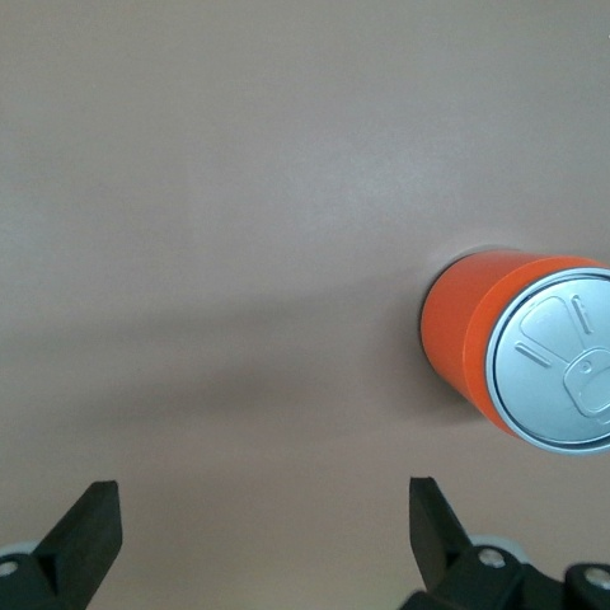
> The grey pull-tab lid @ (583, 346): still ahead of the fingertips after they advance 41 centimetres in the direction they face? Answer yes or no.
No.
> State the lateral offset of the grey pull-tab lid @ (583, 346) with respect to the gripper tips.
25.8 centimetres to the right.
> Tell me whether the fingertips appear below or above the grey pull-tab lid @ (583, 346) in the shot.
Below.
